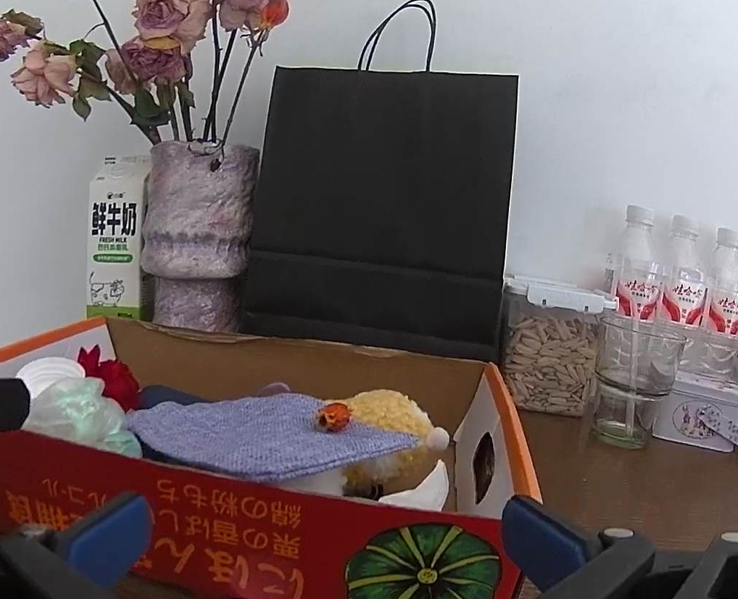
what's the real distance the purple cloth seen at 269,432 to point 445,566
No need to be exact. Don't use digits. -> ten centimetres
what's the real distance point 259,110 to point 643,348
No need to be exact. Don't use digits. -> fifty-one centimetres
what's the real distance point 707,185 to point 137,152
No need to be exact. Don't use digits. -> seventy-three centimetres
